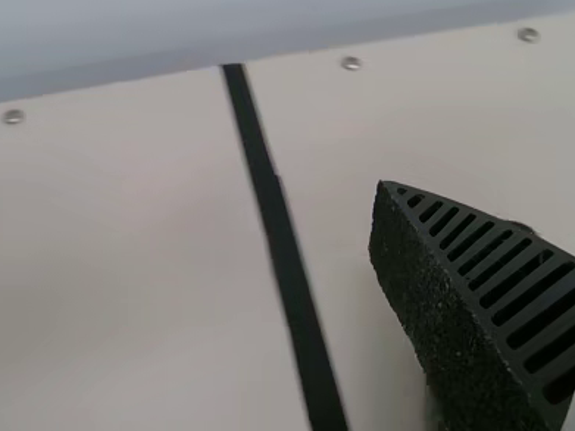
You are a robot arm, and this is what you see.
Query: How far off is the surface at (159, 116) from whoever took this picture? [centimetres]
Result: The depth is 40.7 cm.
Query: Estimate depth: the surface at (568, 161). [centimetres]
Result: Roughly 39.6 cm.
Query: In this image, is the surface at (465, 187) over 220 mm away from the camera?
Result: Yes.
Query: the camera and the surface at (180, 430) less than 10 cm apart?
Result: No.
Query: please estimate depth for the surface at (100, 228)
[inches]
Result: The camera is 13.9 in from the surface at (100, 228).
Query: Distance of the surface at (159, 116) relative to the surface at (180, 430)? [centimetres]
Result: Looks like 21.8 cm.
